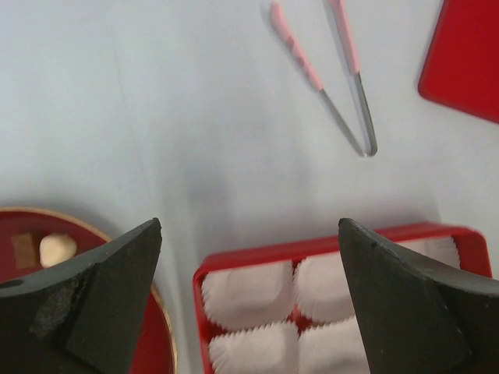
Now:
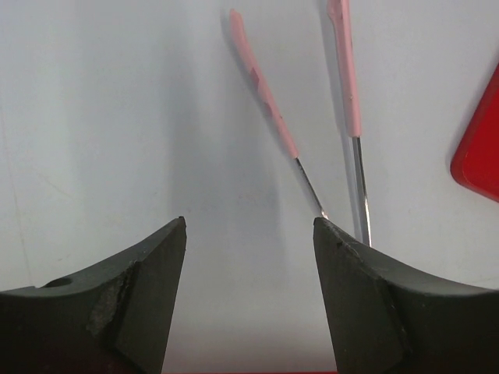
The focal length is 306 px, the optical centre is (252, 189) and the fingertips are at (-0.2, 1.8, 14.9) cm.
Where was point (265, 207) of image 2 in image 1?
[295, 128]
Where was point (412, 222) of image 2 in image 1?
[399, 126]
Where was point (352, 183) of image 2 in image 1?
[357, 105]
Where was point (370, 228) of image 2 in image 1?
[374, 133]
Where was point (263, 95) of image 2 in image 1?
[297, 52]
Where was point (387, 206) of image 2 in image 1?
[382, 118]
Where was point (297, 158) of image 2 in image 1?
[322, 89]
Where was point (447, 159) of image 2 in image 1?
[415, 83]
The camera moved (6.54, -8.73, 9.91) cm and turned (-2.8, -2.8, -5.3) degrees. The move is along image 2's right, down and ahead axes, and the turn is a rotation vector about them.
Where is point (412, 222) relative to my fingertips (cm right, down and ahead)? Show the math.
Same point in image 1: (399, 126)
Lens distortion: small
With the camera's turn undone = (399, 126) rotated by (2.8, 2.8, 5.3) degrees = (426, 124)
Disparity in y = 124 − 222 = -98 px
Pixels from centre = 124 − 189 = -65 px
Depth = (focal length × move down − pixels from centre × move ahead) / disparity = (306 × (-8.73) − (-65) × 9.91) / (-98) = (-2671.38 − (-644.15)) / (-98) = -2027.23 / (-98) = 20.7 cm
Right of the camera = (x − centre x) × depth / focal length = (412 − 252) × 20.7 / 306 = 10.8 cm
Down from the camera = (y − centre y) × depth / focal length = (222 − 189) × 20.7 / 306 = 2.2 cm
From the fingertips = (right, down, depth) − fingertips = (10.8, 2.2, 20.7) − (-0.2, 1.8, 14.9) = (11.0, 0.4, 5.8) cm
If I closed now, would that point be between the fingertips? no
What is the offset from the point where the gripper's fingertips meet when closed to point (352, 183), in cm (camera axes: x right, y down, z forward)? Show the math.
Same point in image 1: (357, 105)
Lens distortion: small
With the camera's turn undone = (357, 105) rotated by (2.8, 2.8, 5.3) degrees = (384, 98)
Disparity in y = 98 − 183 = -85 px
Pixels from centre = 98 − 189 = -91 px
Depth = (focal length × move down − pixels from centre × move ahead) / disparity = (306 × (-8.73) − (-91) × 9.91) / (-85) = (-2671.38 − (-901.81)) / (-85) = -1769.57 / (-85) = 20.8 cm
Right of the camera = (x − centre x) × depth / focal length = (352 − 252) × 20.8 / 306 = 6.8 cm
Down from the camera = (y − centre y) × depth / focal length = (183 − 189) × 20.8 / 306 = -0.4 cm
From the fingertips = (right, down, depth) − fingertips = (6.8, -0.4, 20.8) − (-0.2, 1.8, 14.9) = (7.0, -2.2, 5.9) cm
If I closed now, would that point be between the fingertips? no
